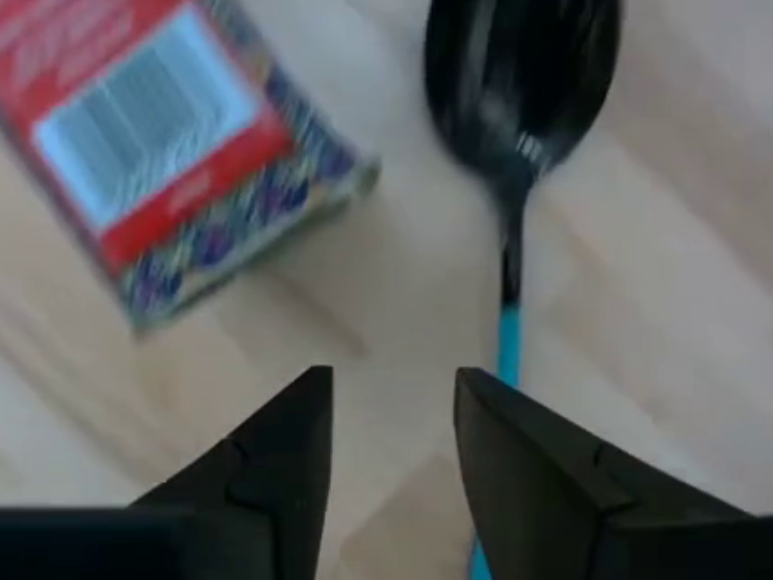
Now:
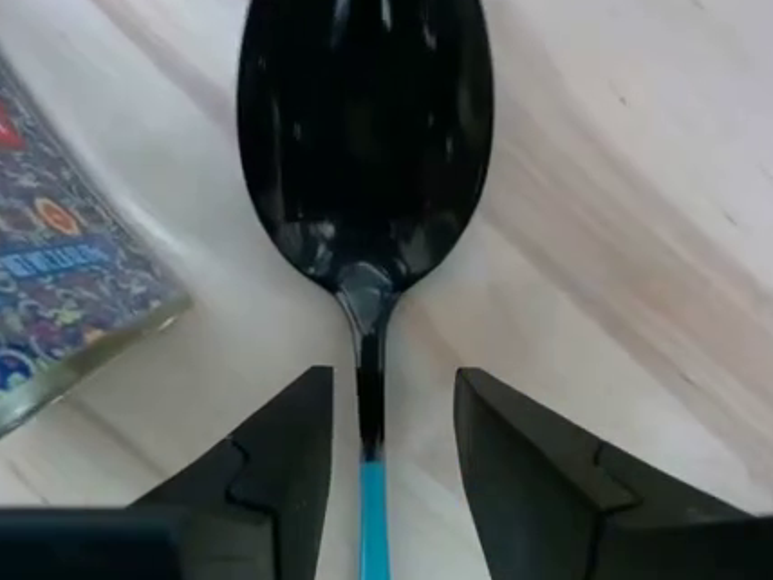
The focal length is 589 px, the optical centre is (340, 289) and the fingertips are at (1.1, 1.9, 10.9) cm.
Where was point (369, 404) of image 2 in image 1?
[511, 268]
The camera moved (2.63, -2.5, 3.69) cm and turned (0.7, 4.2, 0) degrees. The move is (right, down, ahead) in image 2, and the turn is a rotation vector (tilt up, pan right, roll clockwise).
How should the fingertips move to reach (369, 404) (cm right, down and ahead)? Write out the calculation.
In image 1: (511, 268)
Lens distortion: small
Without the rotation = (511, 268) rotated by (-0.7, -4.2, 0) degrees = (465, 276)
Shift in y = 276 - 404 = -128 px
Pixels from centre = 276 - 289 = -13 px
Depth = (focal length * move down - pixels from centre * move ahead) / shift = (589 * (-2.5) - (-13) * 3.69) / (-128) = (-1472.5 - (-47.97)) / (-128) = -1424.53 / (-128) = 11.1 cm
Right of the camera = (x - centre x) * depth / focal length = (369 - 340) * 11.1 / 589 = 0.5 cm
Down from the camera = (y - centre y) * depth / focal length = (404 - 289) * 11.1 / 589 = 2.2 cm
Offset = (right, down, depth) - fingertips = (0.5, 2.2, 11.1) - (1.1, 1.9, 10.9) = (-0.6, 0.3, 0.2) cm
If I closed now, would that point be between the fingertips? yes
